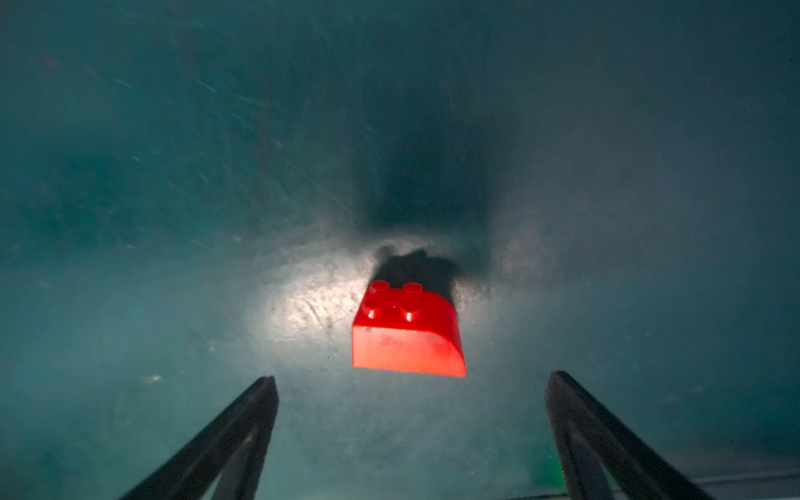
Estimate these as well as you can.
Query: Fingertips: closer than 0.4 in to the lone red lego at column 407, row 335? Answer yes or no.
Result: No
